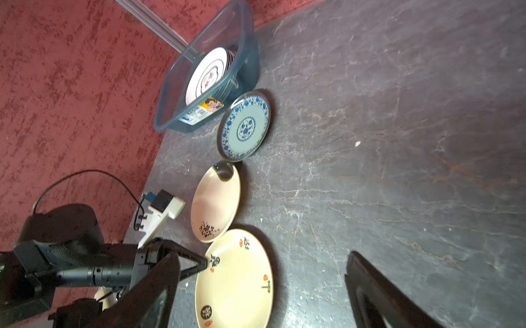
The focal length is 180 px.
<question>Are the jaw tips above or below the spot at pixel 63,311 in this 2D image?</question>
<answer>In the 2D image, the jaw tips are above the spot at pixel 63,311.</answer>
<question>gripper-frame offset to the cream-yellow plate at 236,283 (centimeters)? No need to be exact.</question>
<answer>In the gripper's own frame, the offset from the fingertips to the cream-yellow plate at 236,283 is 4 centimeters to the left, 21 centimeters down and 12 centimeters forward.</answer>
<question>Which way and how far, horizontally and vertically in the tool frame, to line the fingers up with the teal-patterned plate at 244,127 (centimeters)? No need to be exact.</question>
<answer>To center the teal-patterned plate at 244,127 on the tool axis, the gripper moves 3 centimeters to the left and 4 centimeters down.</answer>
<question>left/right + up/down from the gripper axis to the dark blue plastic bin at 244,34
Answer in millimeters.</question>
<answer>To center the dark blue plastic bin at 244,34 on the tool axis, the gripper moves 25 millimeters to the left and 129 millimeters up.</answer>
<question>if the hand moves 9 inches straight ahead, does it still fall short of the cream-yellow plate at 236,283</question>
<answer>no</answer>
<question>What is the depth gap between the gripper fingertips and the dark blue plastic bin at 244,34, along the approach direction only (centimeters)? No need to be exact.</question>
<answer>36 centimeters or so.</answer>
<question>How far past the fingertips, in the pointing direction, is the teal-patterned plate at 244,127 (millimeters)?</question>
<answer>327 millimeters.</answer>
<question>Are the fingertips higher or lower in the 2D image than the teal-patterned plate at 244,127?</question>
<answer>The fingertips are lower in the 2D image.</answer>
